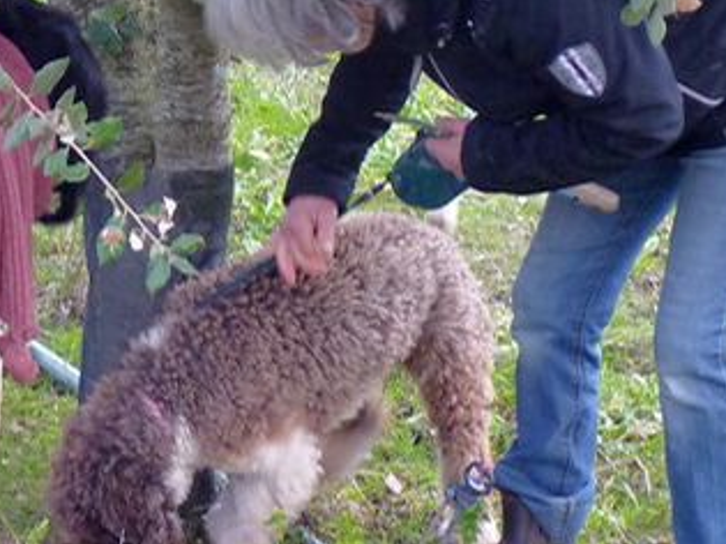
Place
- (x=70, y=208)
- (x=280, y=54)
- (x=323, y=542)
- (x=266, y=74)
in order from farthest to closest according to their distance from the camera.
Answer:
(x=266, y=74), (x=323, y=542), (x=70, y=208), (x=280, y=54)

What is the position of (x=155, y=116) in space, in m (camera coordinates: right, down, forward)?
(-0.50, -0.37, 4.28)

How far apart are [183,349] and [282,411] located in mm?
310

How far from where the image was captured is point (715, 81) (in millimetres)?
3502

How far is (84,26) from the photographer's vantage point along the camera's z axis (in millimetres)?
4218

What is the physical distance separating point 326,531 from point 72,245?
178 centimetres

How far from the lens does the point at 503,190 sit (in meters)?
3.66

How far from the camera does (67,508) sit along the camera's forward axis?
4.16 metres

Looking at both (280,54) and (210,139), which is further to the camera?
(210,139)

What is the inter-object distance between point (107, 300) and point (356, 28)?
1.54 meters

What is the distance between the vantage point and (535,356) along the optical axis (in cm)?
413

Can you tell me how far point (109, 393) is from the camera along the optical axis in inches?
167

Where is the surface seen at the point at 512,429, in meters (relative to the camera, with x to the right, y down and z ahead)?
(0.42, 0.45, 5.16)

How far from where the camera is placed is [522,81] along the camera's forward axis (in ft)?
11.4

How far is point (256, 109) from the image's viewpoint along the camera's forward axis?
23.2 feet

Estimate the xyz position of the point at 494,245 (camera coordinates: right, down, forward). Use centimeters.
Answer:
(45, -9, 633)

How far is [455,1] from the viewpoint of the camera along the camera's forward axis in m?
3.22

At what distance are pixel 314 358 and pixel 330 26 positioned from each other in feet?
4.52

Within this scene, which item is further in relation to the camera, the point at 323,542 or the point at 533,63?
the point at 323,542

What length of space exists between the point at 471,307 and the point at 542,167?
1252 millimetres

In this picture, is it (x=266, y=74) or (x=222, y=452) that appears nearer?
(x=222, y=452)

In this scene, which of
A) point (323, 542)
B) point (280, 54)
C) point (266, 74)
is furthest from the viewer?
point (266, 74)

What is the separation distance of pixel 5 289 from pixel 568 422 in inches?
53.4
